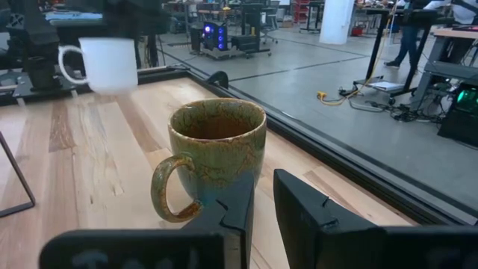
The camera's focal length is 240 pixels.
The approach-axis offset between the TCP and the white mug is 31.4 cm.
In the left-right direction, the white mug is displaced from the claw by 22.2 cm left.
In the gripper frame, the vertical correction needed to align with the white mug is 4.6 cm up.
